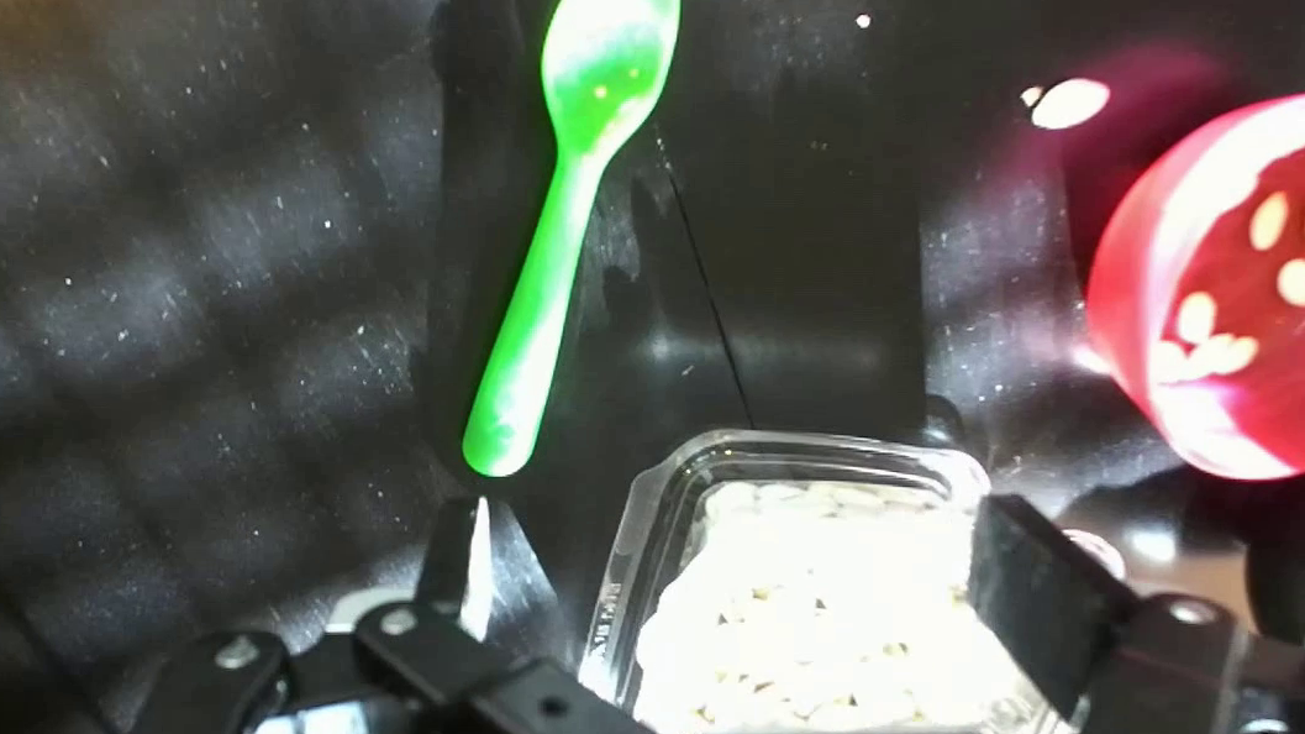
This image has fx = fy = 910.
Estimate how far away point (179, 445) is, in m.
0.277
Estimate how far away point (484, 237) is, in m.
0.262
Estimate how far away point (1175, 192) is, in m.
0.268
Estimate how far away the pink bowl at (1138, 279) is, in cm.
27.9
